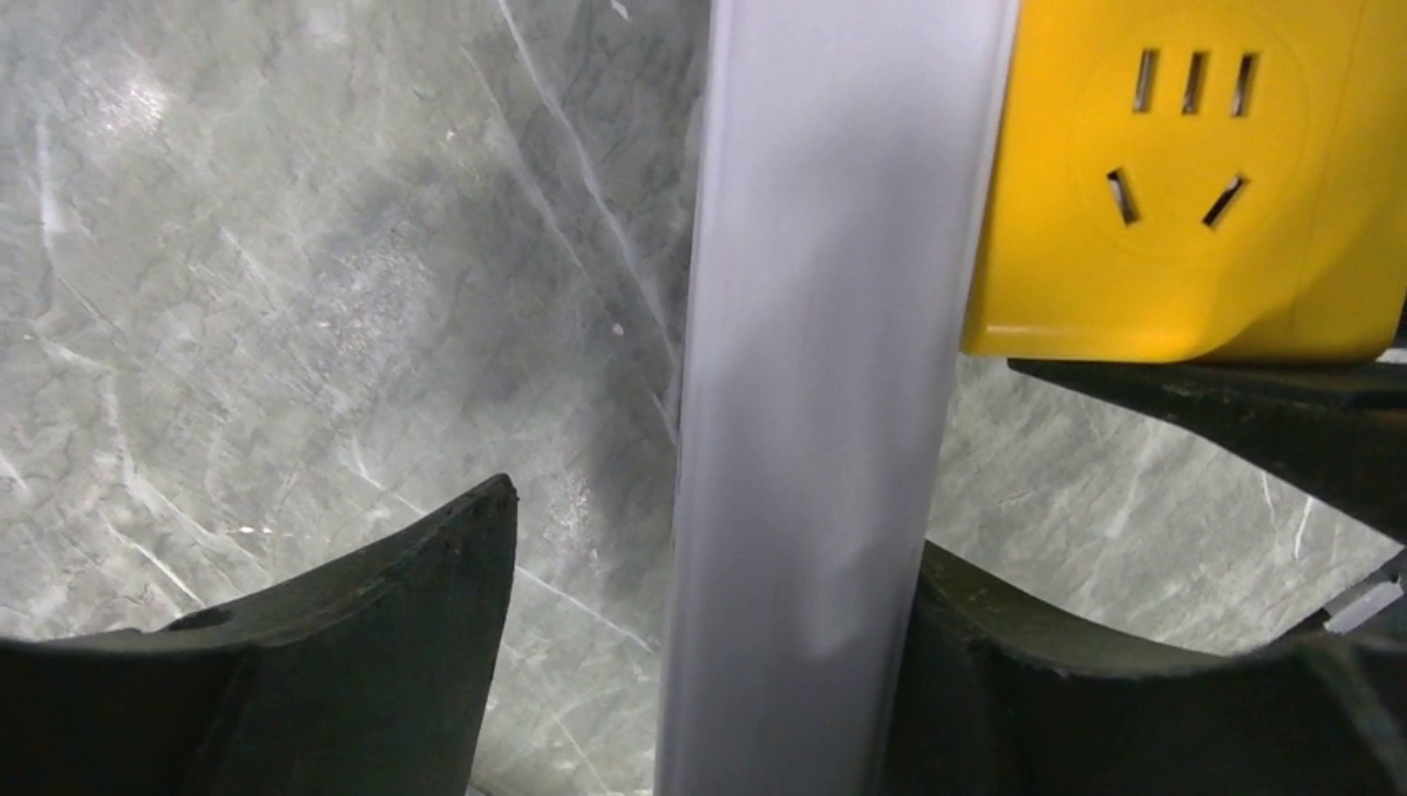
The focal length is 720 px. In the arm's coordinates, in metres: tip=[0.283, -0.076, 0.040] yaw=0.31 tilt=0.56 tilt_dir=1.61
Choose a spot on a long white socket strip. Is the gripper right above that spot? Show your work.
Long white socket strip: pixel (856, 87)
Where the gripper would land: (672, 486)
Gap right in the image ≈ 0.012 m
Gap up in the image ≈ 0.073 m
Image right, in the arm's axes = (cos(yaw), sin(yaw)) = (cos(0.31), sin(0.31)) = (0.952, 0.305)
Image up, in the arm's axes = (-sin(yaw), cos(yaw)) = (-0.305, 0.952)
Move = gap right × image right + gap up × image up = 0.012 × (0.952, 0.305) + 0.073 × (-0.305, 0.952) = (-0.011, 0.073) m
Goal = tip + move = (0.283, -0.076) + (-0.011, 0.073) = (0.272, -0.003) m
Length of the move = √((-0.011)² + 0.073²) = 0.074 m
Lined up (within 0.02 m)? 0.074 ≥ 0.02, so no
